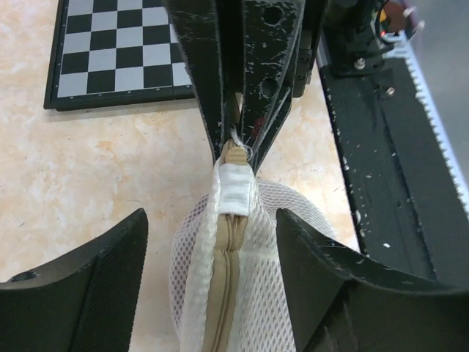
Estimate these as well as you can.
The distance from the fingertips to the beige zipper is 1 cm.
